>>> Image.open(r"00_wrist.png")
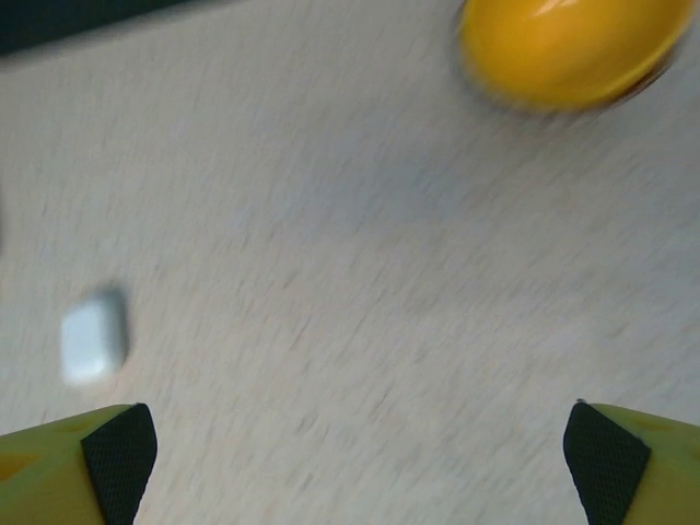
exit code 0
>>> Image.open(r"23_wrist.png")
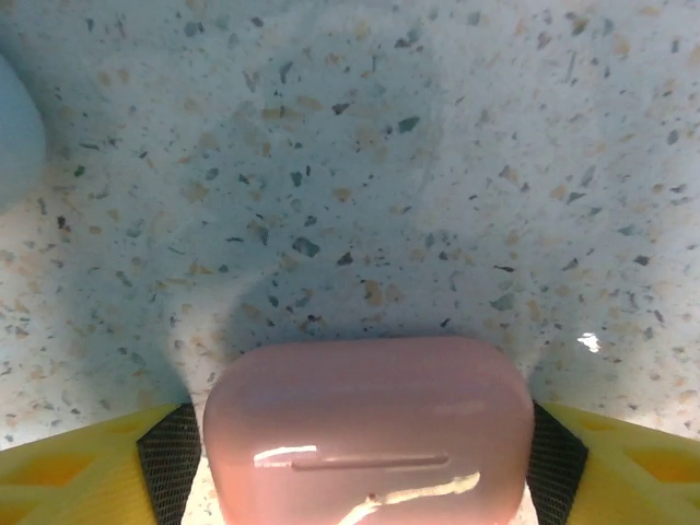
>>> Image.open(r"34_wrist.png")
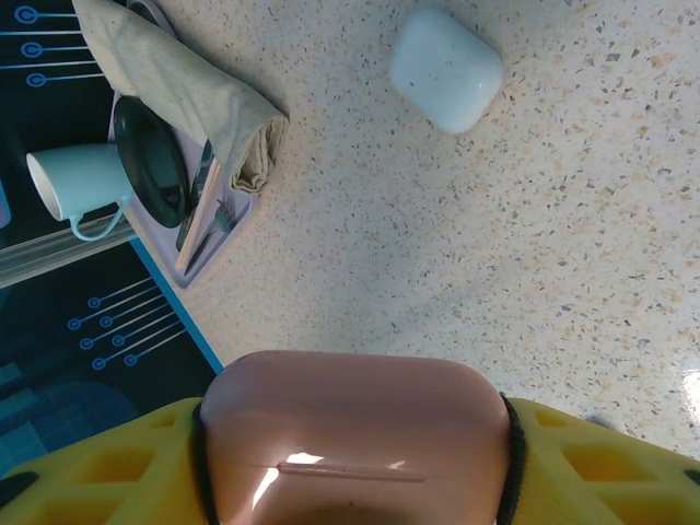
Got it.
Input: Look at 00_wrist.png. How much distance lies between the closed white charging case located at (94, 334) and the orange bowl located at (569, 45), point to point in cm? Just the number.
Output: 35.7
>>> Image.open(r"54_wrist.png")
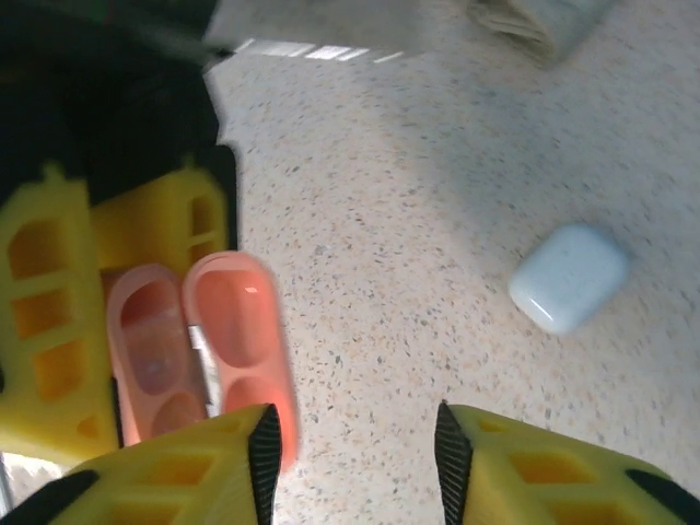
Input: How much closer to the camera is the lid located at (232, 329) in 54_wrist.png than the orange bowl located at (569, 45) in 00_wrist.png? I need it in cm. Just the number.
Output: 14.3
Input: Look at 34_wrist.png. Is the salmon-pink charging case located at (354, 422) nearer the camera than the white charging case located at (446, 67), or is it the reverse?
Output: salmon-pink charging case
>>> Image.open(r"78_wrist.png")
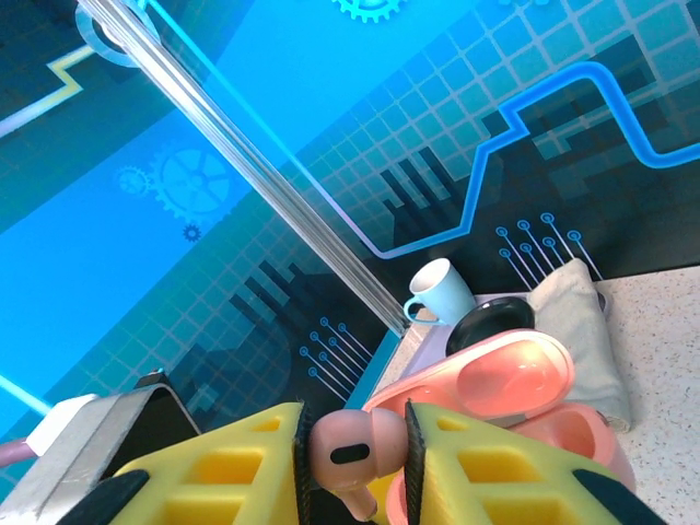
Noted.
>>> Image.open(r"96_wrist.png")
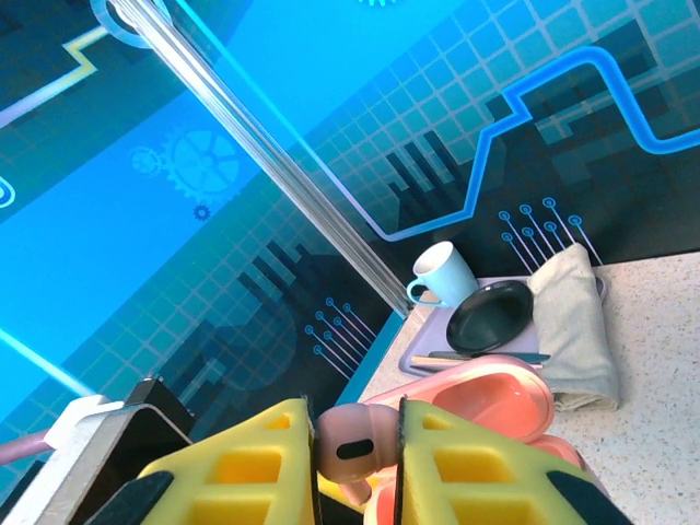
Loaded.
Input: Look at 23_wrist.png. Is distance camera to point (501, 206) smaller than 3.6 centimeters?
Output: No.
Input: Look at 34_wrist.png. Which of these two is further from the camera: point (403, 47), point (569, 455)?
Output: point (403, 47)
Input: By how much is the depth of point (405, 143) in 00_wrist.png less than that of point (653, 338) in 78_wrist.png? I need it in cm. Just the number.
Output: 17.7
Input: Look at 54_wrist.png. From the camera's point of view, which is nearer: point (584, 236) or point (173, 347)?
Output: point (173, 347)
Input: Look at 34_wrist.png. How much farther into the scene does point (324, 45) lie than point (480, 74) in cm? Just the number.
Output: 7.8
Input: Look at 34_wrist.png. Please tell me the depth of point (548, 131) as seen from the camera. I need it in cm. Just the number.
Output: 20.2
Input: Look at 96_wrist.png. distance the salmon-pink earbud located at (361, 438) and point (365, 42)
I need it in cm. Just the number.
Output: 59.4
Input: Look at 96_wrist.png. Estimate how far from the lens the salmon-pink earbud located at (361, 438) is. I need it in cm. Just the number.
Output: 8.2
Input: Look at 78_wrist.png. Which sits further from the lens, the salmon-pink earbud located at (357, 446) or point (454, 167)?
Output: point (454, 167)
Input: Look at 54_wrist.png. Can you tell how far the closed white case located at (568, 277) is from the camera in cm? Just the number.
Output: 22.7
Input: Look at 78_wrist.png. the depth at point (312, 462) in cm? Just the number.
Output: 8.2
